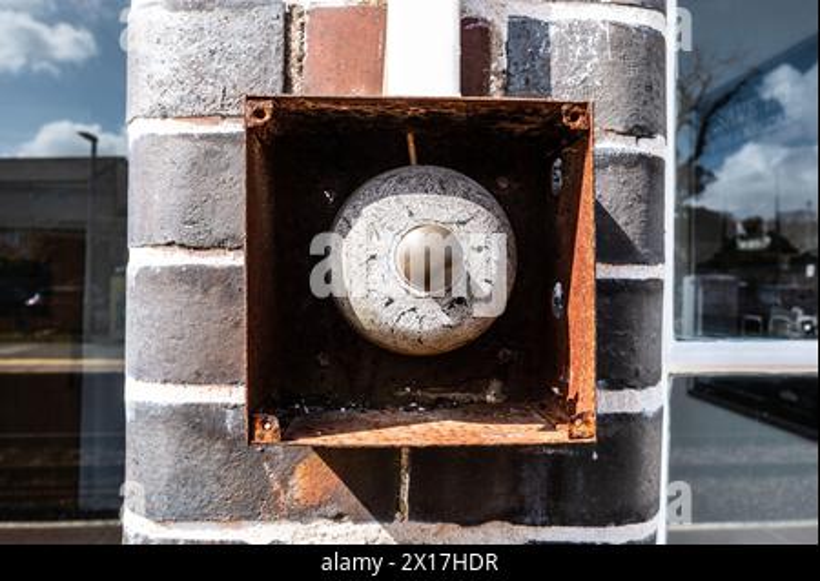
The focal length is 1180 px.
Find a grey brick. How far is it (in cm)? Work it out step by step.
Position in the image: (243, 472)
Edges: (130, 454), (396, 494)
Size in the image = sqrt((396 - 130)^2 + (494 - 454)^2) = 269 px
Physical size ≈ 15.0 cm
Depth = focal length * physical size / size in the image = 1180 * 15.0 / 269 = 65.8 cm
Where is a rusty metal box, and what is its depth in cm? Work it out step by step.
Position in the image: (370, 377)
Edges: (246, 104), (593, 439)
Size in the image = sqrt((593 - 246)^2 + (439 - 104)^2) = 482 px
Physical size ≈ 27.0 cm
Depth = focal length * physical size / size in the image = 1180 * 27.0 / 482 = 66.1 cm
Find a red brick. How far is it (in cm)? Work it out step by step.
Position in the image: (345, 51)
Edges: (332, 93), (359, 6)
Size in the image = sqrt((359 - 332)^2 + (93 - 6)^2) = 91 px
Physical size ≈ 5.1 cm
Depth = focal length * physical size / size in the image = 1180 * 5.1 / 91 = 66.1 cm
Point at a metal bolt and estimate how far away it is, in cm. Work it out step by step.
Position in the image: (430, 259)
Edges: (410, 230), (451, 286)
Size in the image = sqrt((451 - 410)^2 + (286 - 230)^2) = 69 px
Physical size ≈ 3.6 cm
Depth = focal length * physical size / size in the image = 1180 * 3.6 / 69 = 61.6 cm
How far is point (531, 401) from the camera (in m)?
0.676
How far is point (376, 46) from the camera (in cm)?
65.8
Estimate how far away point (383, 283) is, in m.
0.624
